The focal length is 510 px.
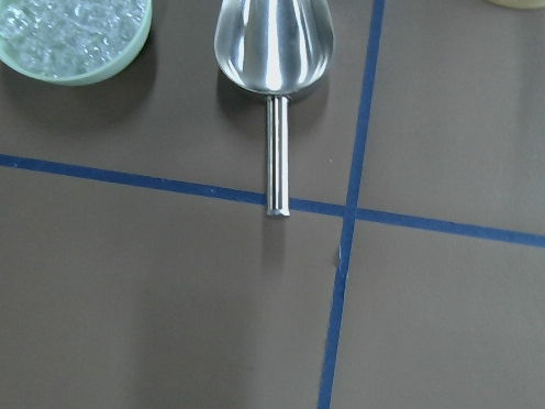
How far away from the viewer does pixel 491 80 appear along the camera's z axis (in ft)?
1.41

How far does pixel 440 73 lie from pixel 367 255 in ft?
0.56

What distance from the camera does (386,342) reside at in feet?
1.33

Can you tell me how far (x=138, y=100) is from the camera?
44.1 centimetres

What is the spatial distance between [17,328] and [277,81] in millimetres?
289

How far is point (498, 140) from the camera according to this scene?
424 millimetres

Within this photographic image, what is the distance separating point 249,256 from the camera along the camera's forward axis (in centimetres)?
42.1

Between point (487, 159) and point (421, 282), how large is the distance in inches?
4.66

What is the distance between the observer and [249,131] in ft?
1.42

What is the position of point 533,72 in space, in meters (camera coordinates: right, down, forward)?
(0.227, -0.115, 0.431)

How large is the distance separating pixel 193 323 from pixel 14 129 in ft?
0.74

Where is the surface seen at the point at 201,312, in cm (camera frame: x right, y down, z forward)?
(-5.7, 8.8, 41.7)

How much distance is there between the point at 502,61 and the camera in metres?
0.43

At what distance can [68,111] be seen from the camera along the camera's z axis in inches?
17.47

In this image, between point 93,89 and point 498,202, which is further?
point 93,89

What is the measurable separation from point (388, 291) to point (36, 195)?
30.3 cm

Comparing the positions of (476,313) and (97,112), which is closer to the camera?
(476,313)

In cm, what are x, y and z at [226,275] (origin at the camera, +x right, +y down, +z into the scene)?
(-3.7, 5.8, 42.0)

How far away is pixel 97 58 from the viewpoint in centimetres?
40.9

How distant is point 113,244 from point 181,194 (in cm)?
6.9
